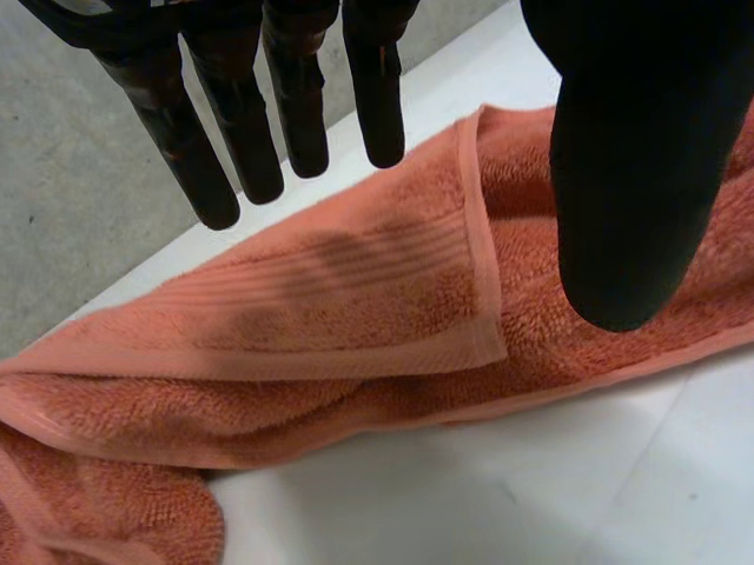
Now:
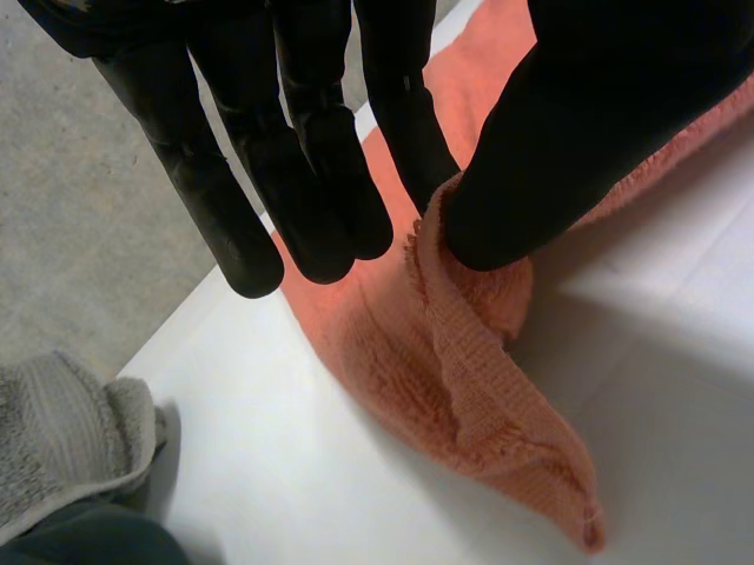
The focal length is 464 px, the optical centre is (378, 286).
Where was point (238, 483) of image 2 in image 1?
out of view
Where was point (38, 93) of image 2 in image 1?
out of view
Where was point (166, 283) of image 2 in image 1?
out of view
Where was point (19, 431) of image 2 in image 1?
out of view
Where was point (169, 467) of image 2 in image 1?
out of view
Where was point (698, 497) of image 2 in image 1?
out of view
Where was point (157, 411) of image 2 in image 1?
out of view
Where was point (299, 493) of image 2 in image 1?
out of view
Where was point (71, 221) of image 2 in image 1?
out of view
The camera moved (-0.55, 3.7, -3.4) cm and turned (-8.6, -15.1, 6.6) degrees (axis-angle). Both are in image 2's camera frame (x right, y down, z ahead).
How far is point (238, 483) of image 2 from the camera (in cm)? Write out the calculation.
Match in image 1: out of view, so can't triangulate
Depth ≈ 22.0 cm
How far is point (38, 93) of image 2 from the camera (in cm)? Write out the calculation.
Match in image 1: out of view, so can't triangulate
Depth ≈ 49.0 cm
